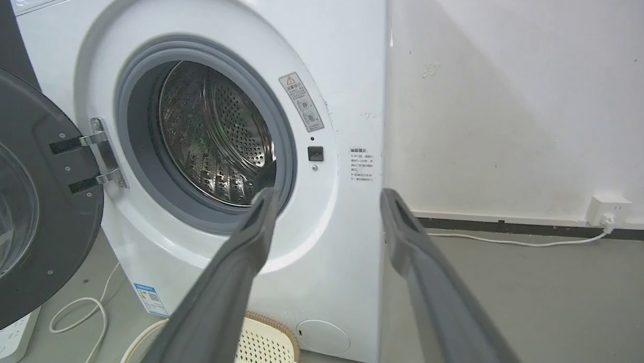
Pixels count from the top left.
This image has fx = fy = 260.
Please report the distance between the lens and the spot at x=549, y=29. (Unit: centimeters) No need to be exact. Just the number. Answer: 64
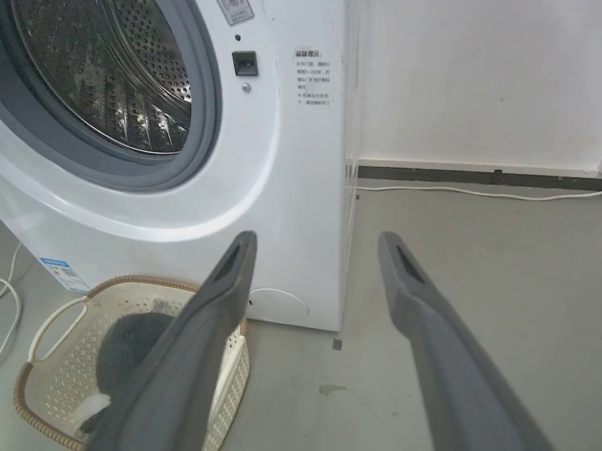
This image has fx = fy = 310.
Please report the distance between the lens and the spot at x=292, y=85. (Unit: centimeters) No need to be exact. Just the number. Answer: 28
